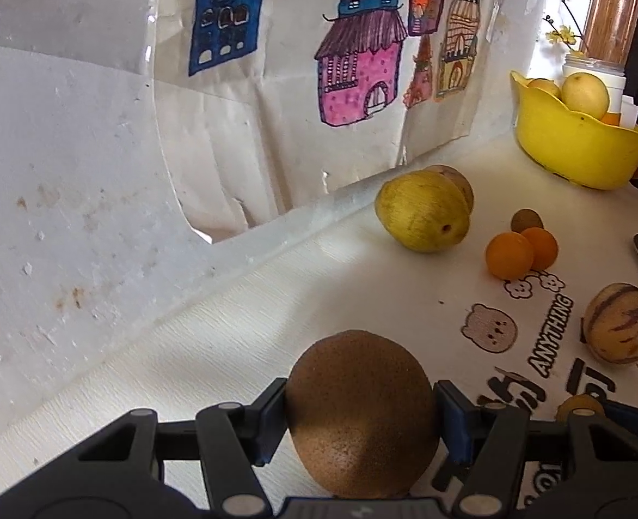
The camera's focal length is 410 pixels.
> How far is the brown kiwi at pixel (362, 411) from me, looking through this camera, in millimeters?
113 mm
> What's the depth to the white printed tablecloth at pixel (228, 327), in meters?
0.200 m
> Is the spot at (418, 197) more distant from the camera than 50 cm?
No
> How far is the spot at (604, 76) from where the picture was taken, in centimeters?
34.3 cm
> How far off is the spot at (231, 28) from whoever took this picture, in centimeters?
15.3 cm
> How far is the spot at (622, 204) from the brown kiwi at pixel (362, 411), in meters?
0.486 m
